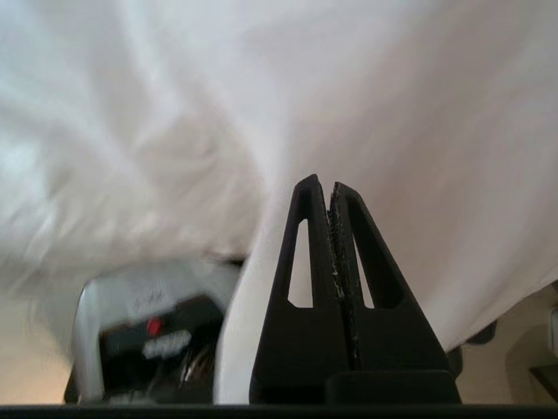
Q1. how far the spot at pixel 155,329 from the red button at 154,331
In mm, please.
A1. 5

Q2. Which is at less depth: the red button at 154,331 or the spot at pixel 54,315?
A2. red button at 154,331

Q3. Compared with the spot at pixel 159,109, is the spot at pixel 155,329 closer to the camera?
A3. No

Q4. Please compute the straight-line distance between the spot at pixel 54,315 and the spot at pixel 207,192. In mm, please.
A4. 1024

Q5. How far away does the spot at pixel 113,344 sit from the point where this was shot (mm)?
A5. 737

